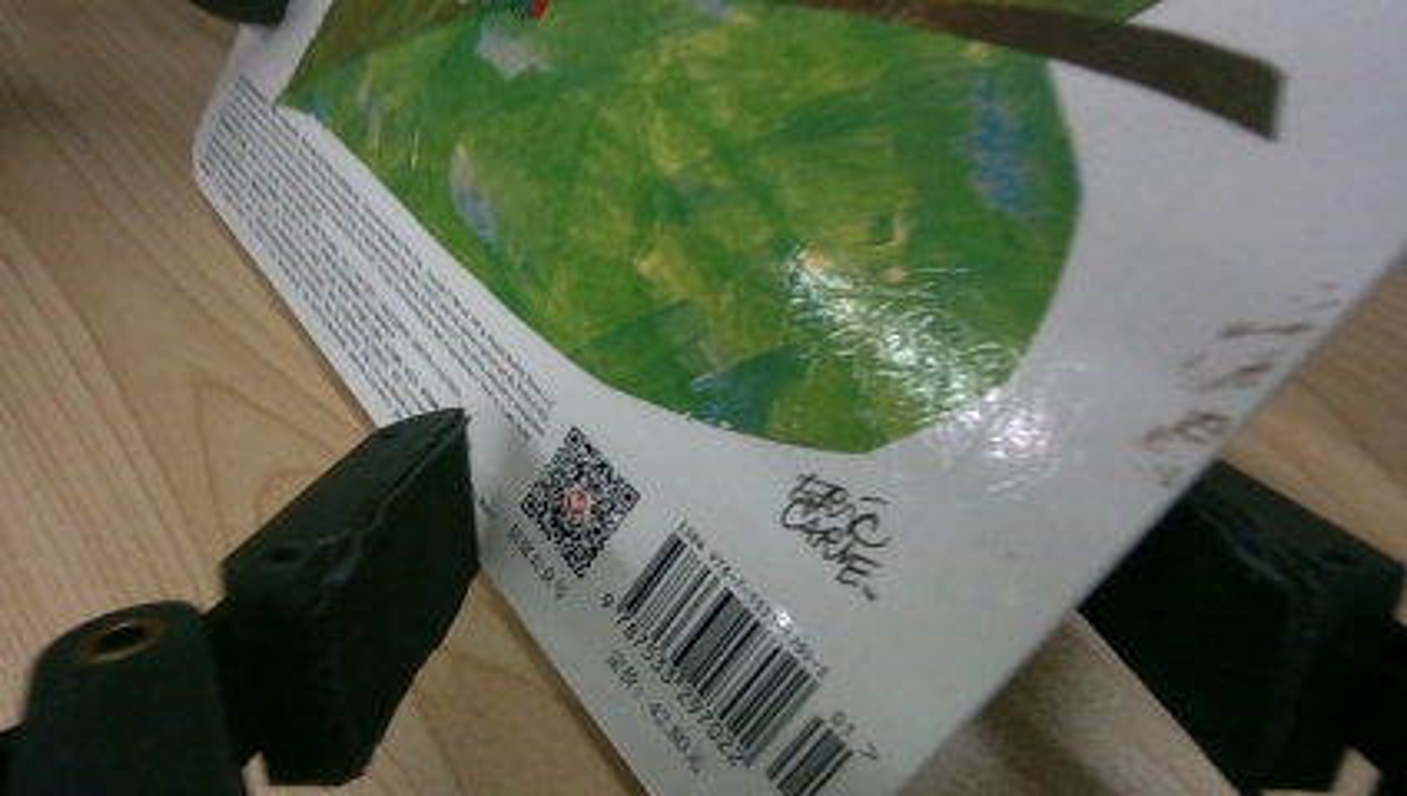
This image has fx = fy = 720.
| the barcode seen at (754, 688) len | 2.2 centimetres. |
